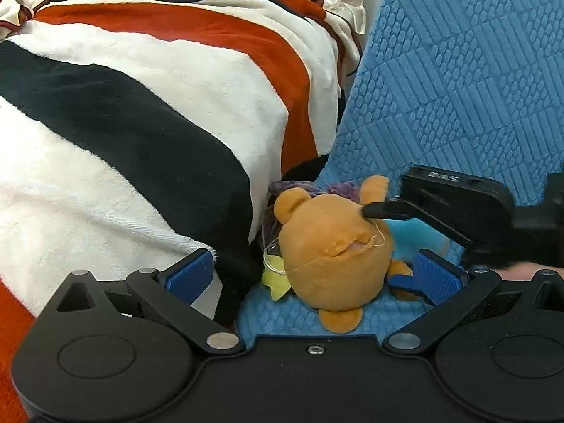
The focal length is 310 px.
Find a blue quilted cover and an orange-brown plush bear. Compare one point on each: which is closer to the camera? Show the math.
Blue quilted cover: pixel (504, 50), depth ≈ 30.2 cm
Orange-brown plush bear: pixel (336, 254), depth ≈ 26.9 cm
Compare the depths: 26.9 < 30.2
Answer: orange-brown plush bear
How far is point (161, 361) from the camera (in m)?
0.050
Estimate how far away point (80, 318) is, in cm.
5.7
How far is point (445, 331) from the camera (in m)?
0.063
